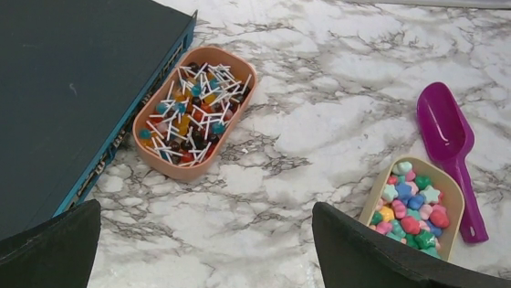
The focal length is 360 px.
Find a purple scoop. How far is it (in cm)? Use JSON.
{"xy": [447, 133], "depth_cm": 49.8}
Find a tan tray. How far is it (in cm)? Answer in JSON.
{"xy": [212, 55], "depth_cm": 49.5}
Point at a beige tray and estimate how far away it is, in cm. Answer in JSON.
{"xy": [453, 201], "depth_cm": 45.4}
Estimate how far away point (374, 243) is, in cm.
9.7
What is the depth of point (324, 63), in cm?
57.1
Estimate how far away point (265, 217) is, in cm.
43.9
